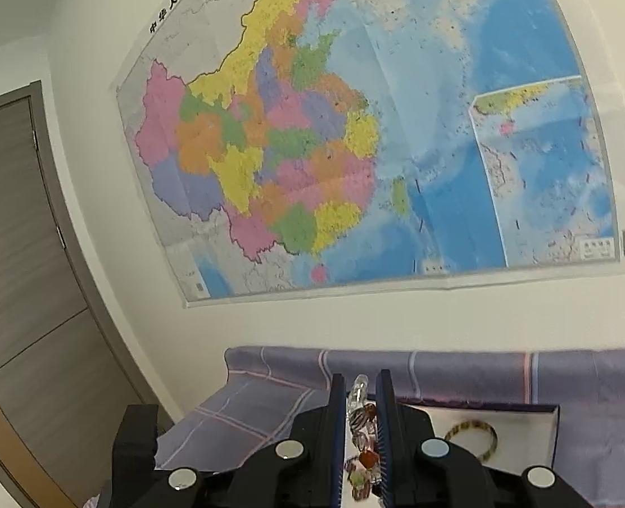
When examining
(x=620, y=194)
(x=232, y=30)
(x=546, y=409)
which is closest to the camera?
(x=620, y=194)

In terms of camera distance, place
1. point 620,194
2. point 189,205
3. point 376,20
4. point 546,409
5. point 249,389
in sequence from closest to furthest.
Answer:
point 620,194, point 546,409, point 376,20, point 249,389, point 189,205

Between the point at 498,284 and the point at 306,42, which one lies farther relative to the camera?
the point at 306,42

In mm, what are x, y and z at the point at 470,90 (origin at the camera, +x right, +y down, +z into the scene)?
(154, -174, 299)

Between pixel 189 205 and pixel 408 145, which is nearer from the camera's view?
pixel 408 145

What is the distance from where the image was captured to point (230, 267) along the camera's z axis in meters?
0.67

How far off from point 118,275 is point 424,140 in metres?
1.25

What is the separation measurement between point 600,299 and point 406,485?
1.183 ft

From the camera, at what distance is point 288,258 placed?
1.822 feet

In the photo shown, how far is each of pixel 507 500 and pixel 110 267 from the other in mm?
1490

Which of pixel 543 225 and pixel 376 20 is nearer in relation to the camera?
pixel 543 225

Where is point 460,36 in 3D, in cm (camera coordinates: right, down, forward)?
(14.0, -23.2, 28.2)

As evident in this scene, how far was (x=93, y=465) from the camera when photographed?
3.633 feet

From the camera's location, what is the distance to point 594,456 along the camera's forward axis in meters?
0.20

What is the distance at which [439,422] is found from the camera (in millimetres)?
349

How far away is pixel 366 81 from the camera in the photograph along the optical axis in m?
0.36

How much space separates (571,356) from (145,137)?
895mm

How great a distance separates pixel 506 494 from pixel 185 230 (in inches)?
29.97

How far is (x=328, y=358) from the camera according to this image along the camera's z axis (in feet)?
1.81

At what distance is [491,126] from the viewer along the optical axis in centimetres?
30.0

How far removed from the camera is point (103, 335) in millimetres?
1312

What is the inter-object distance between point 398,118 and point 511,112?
0.413ft

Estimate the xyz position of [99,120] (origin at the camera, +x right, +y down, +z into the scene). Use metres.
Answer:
(-0.674, -0.433, 0.873)
